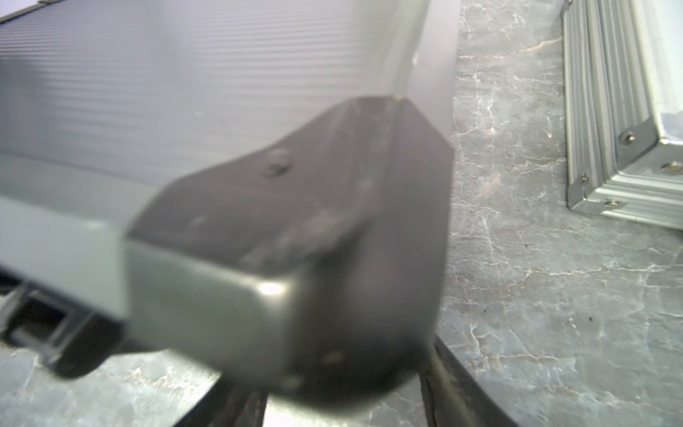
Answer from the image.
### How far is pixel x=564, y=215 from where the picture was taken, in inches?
I'd estimate 6.1 inches.

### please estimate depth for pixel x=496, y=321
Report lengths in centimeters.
Close to 14.0 centimeters.

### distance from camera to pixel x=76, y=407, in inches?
It's about 6.6 inches away.

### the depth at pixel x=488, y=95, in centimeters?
Maybe 20.7 centimeters.

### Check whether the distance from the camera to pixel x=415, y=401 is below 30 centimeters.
yes

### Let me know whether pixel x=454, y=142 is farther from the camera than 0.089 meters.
yes

